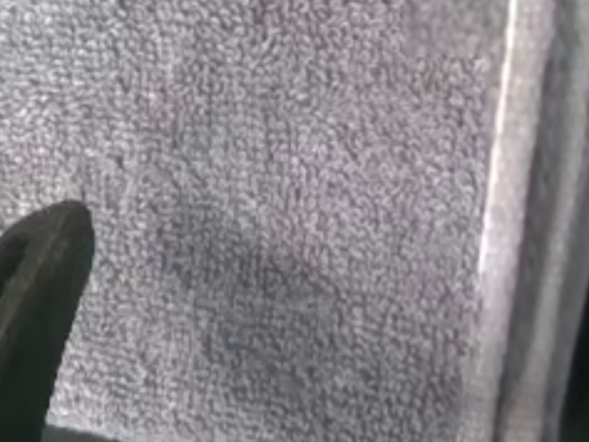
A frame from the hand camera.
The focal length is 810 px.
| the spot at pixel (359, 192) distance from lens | 13.3 cm |
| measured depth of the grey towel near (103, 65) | 14.0 cm |
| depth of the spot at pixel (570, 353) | 13.6 cm |
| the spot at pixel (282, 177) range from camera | 13.7 cm |
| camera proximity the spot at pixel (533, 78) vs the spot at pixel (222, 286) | The spot at pixel (533, 78) |
